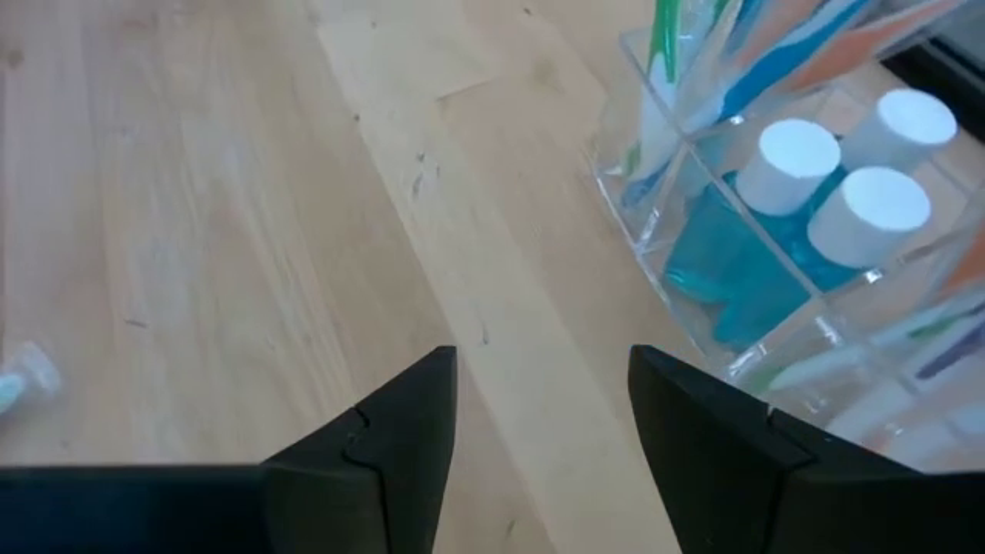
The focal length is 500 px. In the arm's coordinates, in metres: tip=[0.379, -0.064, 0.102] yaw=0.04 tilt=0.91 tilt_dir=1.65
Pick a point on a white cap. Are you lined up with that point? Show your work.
White cap: at (873, 213)
Where the gripper would land, going straight down: (535, 460)
Error right in the image ~ 0.092 m
Error up in the image ~ 0.043 m
Image right, in the arm's axes = (cos(yaw), sin(yaw)) = (cos(0.04), sin(0.04)) = (0.999, 0.040)
Image up, in the arm's axes = (-sin(yaw), cos(yaw)) = (-0.040, 0.999)
Move = error right * image right + error up * image up = 0.092 * (0.999, 0.040) + 0.043 * (-0.040, 0.999) = (0.090, 0.047) m
Goal = tip + move = (0.379, -0.064) + (0.090, 0.047) = (0.469, -0.017) m
Length of the move = sqrt(0.090**2 + 0.047**2) = 0.102 m
Lined up (within 0.02 m)? 0.102 >= 0.02, so no
